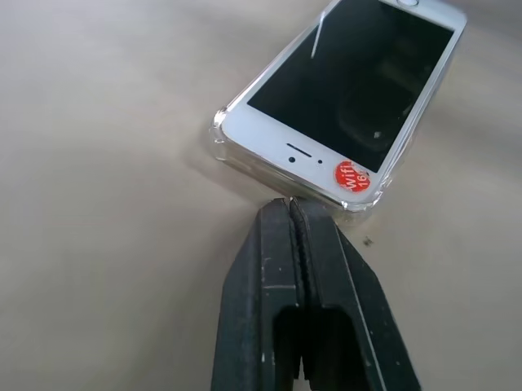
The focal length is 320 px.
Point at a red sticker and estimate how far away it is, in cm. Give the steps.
Pixel: (353, 175)
Edge pixels: (336, 166), (365, 190)
Apparent size = √((365 − 336)² + (190 − 166)²) = 38 px
True size ≈ 1.2 cm
Depth = focal length × true size ÷ apparent size = 320 × 1.2 ÷ 38 = 10.1 cm
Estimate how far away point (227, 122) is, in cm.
10.9
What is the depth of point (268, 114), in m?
0.11
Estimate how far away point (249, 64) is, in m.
0.13
